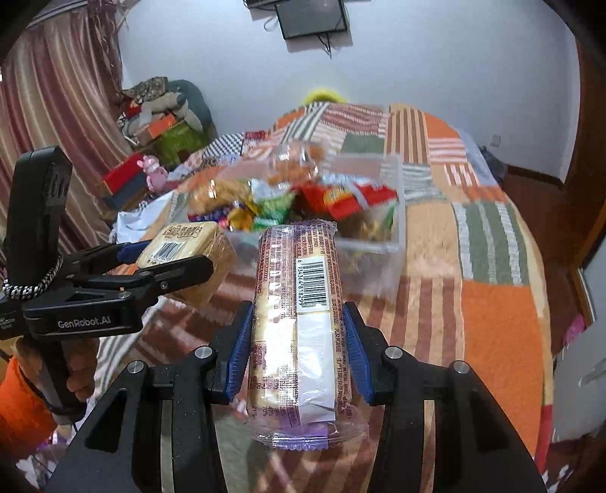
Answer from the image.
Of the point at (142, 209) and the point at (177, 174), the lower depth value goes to the point at (142, 209).
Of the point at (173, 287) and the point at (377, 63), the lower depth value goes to the point at (173, 287).
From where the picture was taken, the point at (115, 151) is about 1.277 meters away.
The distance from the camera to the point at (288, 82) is 1.263 meters.
